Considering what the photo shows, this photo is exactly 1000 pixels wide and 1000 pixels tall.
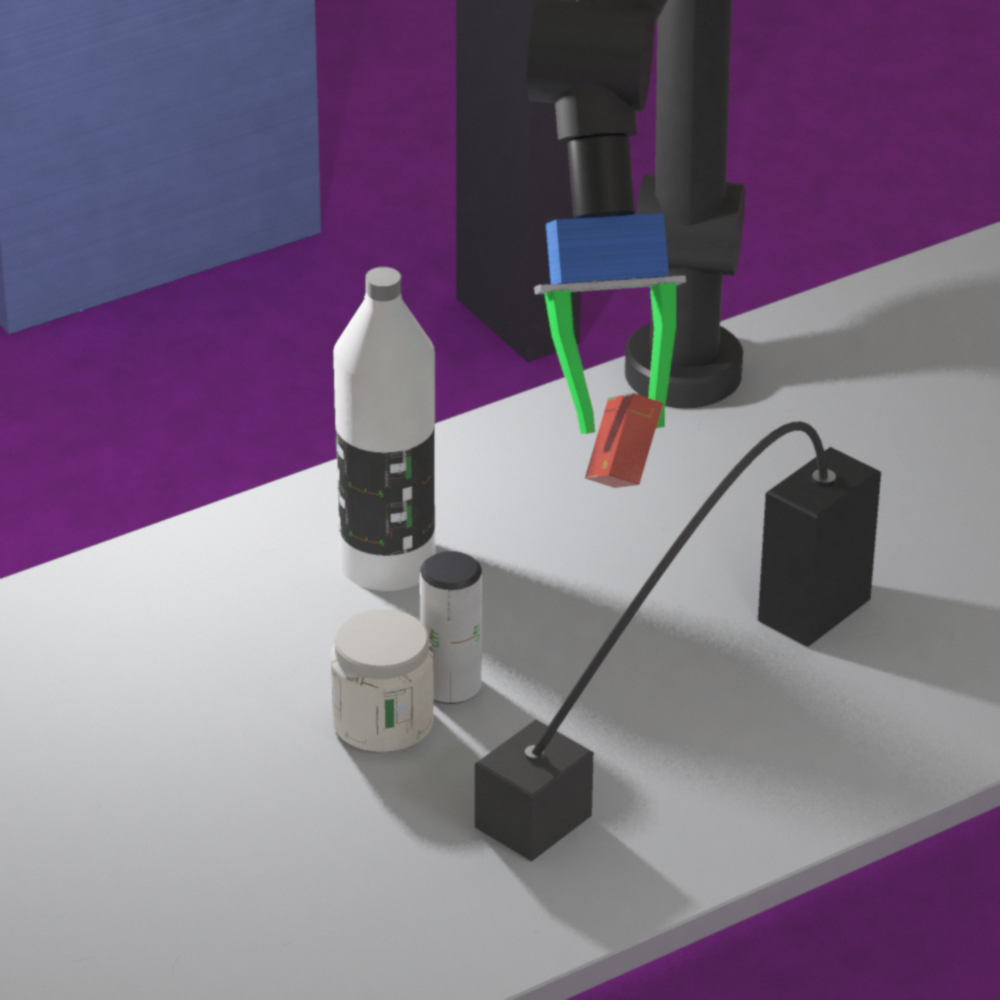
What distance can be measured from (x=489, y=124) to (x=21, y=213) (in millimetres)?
627

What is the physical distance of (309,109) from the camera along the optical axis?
492.6 cm

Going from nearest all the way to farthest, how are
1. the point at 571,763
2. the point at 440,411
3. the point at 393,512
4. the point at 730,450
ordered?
1. the point at 571,763
2. the point at 393,512
3. the point at 730,450
4. the point at 440,411

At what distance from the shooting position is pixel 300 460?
4622mm

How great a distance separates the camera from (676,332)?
350.6 centimetres

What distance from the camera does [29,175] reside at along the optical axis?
15.505 feet

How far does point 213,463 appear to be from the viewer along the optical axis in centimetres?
461.6

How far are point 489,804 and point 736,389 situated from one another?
696mm

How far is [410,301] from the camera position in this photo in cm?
491.9

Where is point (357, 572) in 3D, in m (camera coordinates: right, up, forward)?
(-0.129, -0.066, 3.295)

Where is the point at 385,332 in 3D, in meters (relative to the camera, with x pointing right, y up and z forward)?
(-0.099, 0.145, 3.152)

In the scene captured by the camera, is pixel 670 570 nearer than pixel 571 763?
No

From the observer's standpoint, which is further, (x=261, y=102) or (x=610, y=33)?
(x=261, y=102)

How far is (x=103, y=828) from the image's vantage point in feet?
9.956

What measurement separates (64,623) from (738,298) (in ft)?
6.105

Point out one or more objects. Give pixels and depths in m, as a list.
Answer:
- can (453, 623): 3.109 m
- bottle (385, 440): 3.197 m

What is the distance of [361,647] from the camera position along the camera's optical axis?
10.095ft

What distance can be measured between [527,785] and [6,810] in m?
0.446
